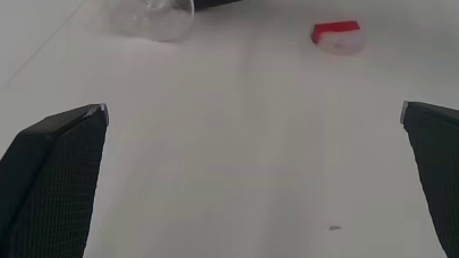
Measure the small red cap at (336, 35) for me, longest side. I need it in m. approx. 0.043 metres
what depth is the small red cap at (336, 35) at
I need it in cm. approx. 34.4 centimetres
